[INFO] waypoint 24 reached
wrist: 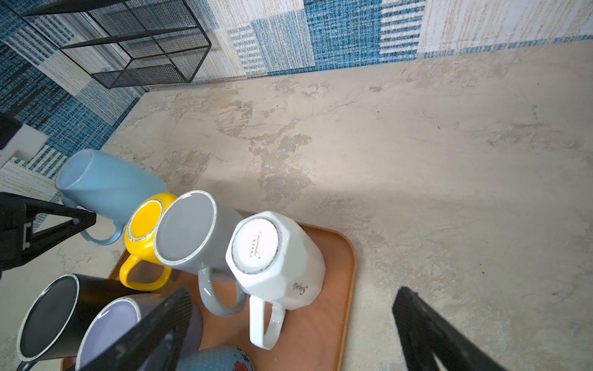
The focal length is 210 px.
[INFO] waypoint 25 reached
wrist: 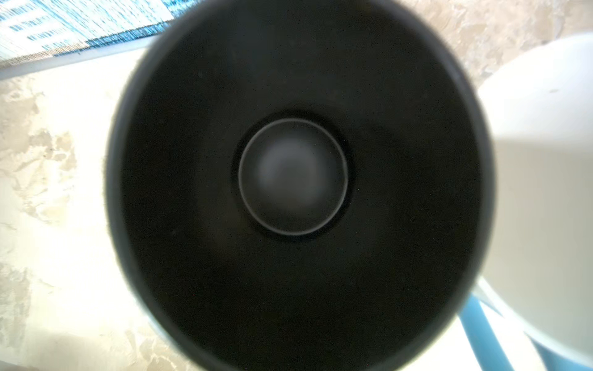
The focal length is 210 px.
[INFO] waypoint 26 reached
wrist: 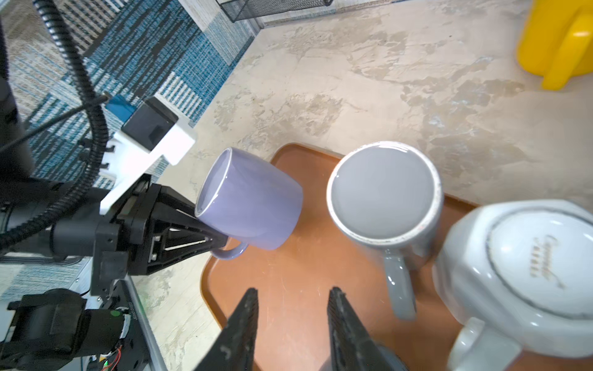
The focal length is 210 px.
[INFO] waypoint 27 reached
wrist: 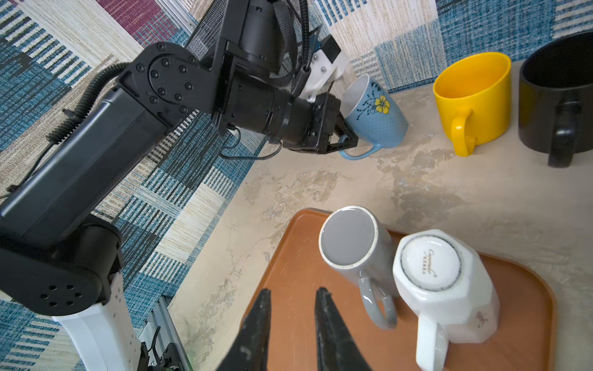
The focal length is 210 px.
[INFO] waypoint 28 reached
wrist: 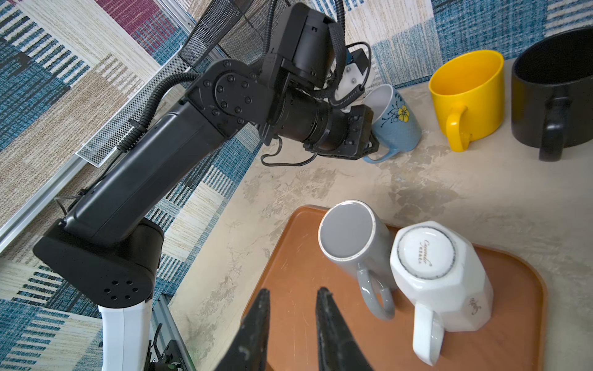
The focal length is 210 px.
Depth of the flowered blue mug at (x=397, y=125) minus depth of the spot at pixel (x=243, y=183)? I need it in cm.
-42 centimetres

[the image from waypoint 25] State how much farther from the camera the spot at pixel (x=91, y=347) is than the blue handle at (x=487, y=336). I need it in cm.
10 centimetres

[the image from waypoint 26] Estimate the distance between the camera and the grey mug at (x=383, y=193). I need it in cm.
15 centimetres

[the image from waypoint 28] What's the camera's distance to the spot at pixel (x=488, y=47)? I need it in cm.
39 centimetres

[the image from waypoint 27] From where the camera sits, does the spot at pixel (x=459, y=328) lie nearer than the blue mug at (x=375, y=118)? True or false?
True

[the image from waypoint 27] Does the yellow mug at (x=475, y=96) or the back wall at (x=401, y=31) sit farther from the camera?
The back wall

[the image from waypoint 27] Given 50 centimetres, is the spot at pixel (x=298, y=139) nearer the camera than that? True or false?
True

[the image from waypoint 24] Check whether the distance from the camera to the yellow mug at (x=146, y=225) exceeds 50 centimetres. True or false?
False

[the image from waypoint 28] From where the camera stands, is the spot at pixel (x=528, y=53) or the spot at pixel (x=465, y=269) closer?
The spot at pixel (x=465, y=269)

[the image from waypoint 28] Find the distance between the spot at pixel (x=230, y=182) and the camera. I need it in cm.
84 centimetres

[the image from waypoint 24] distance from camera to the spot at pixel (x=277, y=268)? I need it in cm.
17 centimetres

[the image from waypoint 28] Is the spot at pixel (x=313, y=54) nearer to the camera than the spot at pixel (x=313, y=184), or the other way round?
The spot at pixel (x=313, y=54)

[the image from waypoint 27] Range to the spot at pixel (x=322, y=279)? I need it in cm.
36 centimetres

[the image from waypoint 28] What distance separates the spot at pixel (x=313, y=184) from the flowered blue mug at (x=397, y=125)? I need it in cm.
23 centimetres

